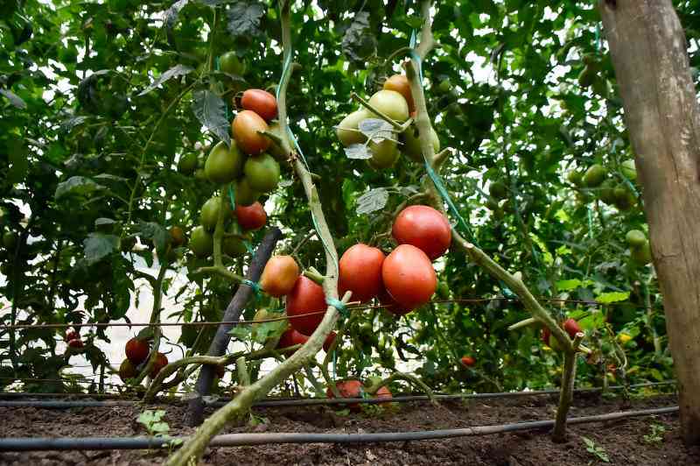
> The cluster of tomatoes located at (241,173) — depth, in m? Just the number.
0.99
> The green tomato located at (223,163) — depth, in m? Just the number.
0.97
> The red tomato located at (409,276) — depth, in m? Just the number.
0.75
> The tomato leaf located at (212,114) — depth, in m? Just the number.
0.93
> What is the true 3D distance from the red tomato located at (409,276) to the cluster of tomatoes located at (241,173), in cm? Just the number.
36
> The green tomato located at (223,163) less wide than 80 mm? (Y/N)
Y.
